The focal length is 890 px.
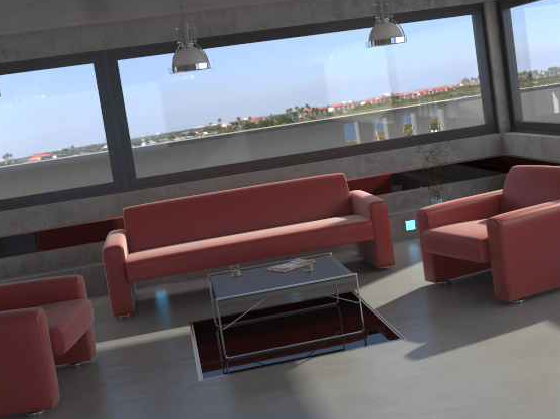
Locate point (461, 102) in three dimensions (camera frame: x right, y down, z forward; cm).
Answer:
(208, -122, 1006)

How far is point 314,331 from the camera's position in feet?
22.0

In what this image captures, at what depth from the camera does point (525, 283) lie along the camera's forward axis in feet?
21.3

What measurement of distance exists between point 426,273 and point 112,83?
4024mm

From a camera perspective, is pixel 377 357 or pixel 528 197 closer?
pixel 377 357

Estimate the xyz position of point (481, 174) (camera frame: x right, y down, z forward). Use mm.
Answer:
(2293, -400, 10030)

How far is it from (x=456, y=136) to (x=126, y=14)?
410 centimetres

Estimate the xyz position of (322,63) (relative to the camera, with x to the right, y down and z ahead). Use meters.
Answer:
(0.47, -1.61, 9.78)

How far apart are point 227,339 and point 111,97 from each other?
3615 millimetres

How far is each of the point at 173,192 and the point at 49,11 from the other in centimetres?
306

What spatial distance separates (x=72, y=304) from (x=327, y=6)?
15.3 ft

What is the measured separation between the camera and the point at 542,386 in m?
4.89

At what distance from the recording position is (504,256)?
6431 mm

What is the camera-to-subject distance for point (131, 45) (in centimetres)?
933

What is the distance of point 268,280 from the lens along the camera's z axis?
6.69 m

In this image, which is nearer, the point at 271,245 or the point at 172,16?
the point at 271,245

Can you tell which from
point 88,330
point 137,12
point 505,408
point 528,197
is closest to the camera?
point 505,408

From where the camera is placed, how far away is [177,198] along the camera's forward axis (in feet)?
29.1

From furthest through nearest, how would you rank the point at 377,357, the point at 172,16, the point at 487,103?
the point at 487,103 → the point at 172,16 → the point at 377,357

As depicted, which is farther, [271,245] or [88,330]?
[271,245]

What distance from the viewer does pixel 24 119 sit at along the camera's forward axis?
9.42 metres

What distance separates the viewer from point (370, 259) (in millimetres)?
8536

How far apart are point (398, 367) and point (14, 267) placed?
204 inches
